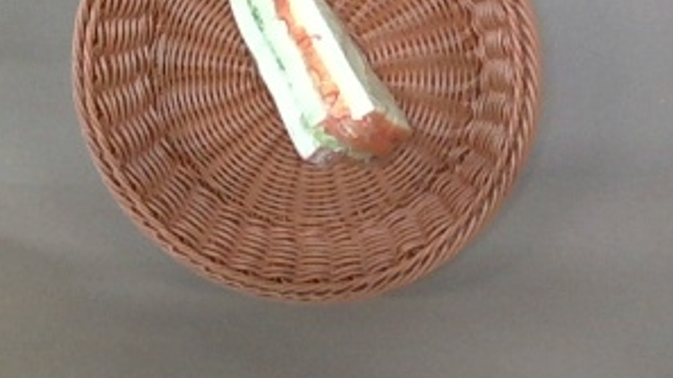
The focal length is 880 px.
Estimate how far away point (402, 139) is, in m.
0.589
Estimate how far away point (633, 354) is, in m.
0.642
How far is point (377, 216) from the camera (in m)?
0.605
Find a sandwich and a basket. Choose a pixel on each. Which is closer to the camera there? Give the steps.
Sandwich: at (313, 59), depth ≈ 49.9 cm
Basket: at (166, 202), depth ≈ 58.6 cm
Comparison: 49.9 < 58.6
Answer: sandwich
